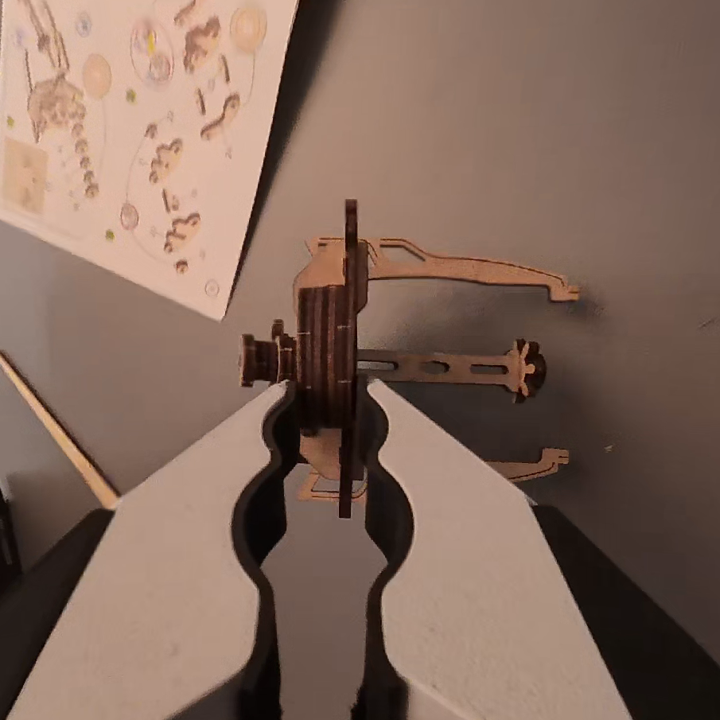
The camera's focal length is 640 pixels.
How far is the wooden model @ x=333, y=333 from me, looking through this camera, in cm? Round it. approximately 14 cm
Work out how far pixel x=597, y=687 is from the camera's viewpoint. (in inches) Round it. approximately 3 in
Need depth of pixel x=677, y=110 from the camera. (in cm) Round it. approximately 19 cm
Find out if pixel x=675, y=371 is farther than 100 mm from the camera yes
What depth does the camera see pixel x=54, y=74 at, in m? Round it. approximately 0.28 m
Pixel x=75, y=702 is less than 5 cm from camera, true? no
